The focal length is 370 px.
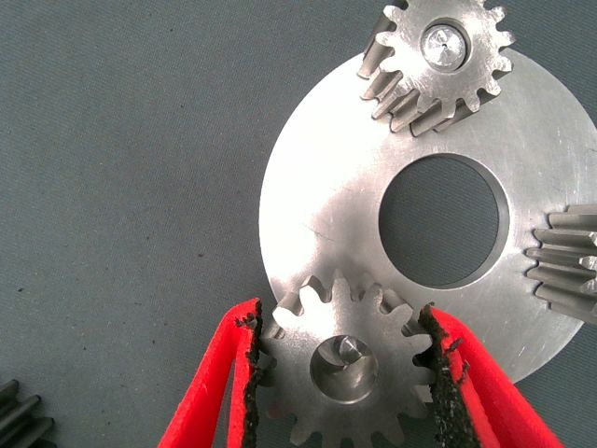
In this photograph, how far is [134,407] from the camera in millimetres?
138

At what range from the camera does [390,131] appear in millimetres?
132

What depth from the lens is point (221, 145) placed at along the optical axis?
0.14m

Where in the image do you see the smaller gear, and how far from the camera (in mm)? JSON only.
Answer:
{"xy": [345, 373], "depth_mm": 90}

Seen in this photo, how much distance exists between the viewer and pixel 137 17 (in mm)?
133

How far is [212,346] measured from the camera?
2.96 inches

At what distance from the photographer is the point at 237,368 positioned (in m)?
0.07

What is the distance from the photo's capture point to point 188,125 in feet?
0.45

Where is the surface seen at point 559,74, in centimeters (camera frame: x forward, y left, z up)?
(14.4, -10.2, 6.2)

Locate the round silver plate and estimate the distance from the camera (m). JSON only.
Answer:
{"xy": [317, 215], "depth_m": 0.132}

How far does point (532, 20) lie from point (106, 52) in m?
0.17

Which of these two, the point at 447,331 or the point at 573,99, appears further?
the point at 573,99

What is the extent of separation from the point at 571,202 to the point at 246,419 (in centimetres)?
13.9

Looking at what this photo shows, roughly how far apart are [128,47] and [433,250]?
138mm

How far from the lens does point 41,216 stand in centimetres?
13.2

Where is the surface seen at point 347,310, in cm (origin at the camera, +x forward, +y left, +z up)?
(8.1, -1.0, -1.8)

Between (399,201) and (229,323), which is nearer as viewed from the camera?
(229,323)

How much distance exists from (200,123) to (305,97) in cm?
4.1
